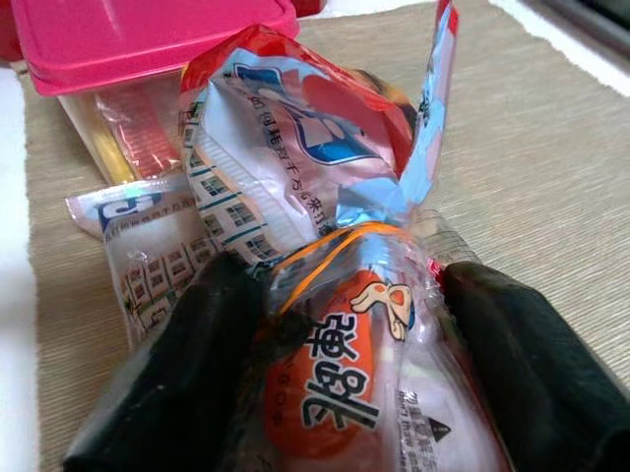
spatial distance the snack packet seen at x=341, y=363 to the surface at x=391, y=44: 0.233 m.
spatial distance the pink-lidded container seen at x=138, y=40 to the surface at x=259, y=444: 0.140 m.
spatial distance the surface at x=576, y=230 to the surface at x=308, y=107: 0.138 m.
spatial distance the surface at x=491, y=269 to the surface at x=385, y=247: 0.028 m.
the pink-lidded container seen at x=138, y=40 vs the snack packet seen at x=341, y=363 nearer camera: The snack packet.
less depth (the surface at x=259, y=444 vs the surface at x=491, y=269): The surface at x=259, y=444.
